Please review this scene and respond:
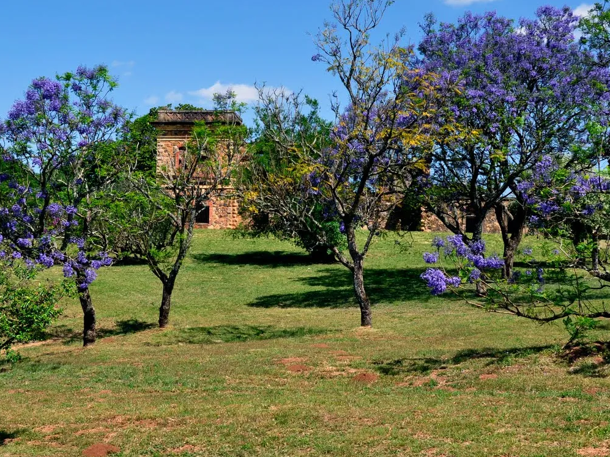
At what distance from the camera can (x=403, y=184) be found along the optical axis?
35438 millimetres

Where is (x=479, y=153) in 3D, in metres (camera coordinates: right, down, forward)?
(8.00, -3.47, 33.70)

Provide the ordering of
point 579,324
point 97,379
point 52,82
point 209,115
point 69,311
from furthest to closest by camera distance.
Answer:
point 209,115
point 69,311
point 52,82
point 97,379
point 579,324

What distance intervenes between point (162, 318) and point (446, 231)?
130 feet

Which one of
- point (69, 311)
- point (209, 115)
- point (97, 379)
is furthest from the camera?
point (209, 115)

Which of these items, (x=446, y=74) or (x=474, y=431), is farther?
(x=446, y=74)

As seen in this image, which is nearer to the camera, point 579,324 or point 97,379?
point 579,324

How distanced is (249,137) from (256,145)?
18.0 feet

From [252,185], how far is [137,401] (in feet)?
48.1

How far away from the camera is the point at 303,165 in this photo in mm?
28338

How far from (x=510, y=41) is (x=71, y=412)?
81.3 ft

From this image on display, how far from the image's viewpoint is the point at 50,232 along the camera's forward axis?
29203 mm

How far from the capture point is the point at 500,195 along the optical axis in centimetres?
3446

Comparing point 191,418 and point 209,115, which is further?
point 209,115

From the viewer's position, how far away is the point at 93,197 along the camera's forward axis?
1209 inches

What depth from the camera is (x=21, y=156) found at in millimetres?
28068

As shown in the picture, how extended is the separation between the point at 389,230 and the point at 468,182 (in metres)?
31.1

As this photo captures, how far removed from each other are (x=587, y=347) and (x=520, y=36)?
698 inches

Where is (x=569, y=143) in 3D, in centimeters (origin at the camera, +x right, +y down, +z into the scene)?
(1189, -385, 3332)

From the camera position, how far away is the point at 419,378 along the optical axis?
2049 cm

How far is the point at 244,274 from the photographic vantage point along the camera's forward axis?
4773cm

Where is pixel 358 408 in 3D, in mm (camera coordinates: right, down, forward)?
(1260, 4299, 17615)

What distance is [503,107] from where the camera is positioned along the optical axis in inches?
1279
